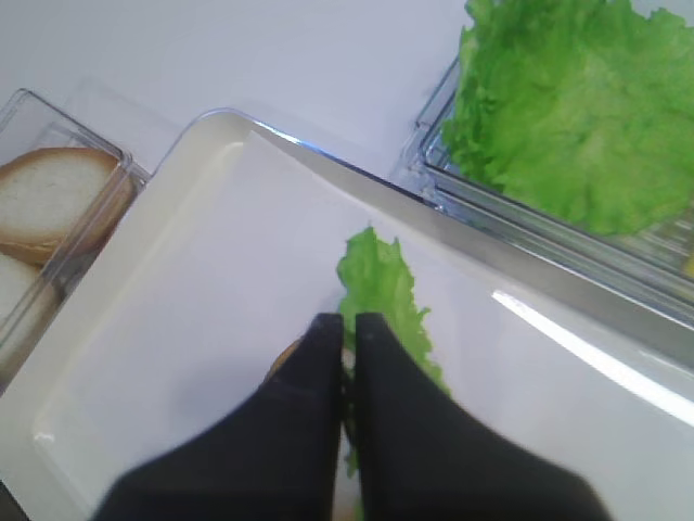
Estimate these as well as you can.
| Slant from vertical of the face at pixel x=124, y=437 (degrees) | 89 degrees |
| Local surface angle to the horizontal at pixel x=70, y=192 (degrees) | 29 degrees |
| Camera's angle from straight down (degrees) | 28 degrees |
